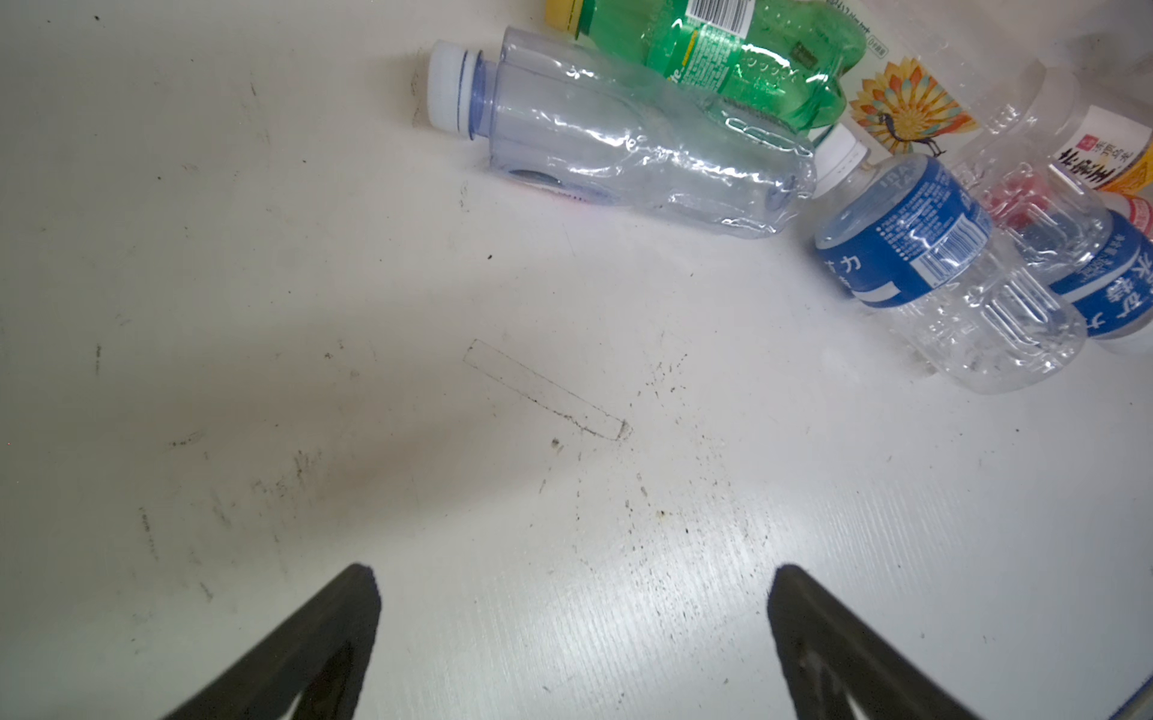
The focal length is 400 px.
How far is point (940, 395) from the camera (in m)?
0.253
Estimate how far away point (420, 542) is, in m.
0.176
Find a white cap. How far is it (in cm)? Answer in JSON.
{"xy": [454, 61], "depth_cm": 16.6}
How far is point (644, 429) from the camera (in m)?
0.206
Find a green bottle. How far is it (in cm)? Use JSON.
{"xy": [770, 53], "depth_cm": 19.1}
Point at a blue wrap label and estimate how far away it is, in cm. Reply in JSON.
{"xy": [926, 241], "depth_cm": 19.3}
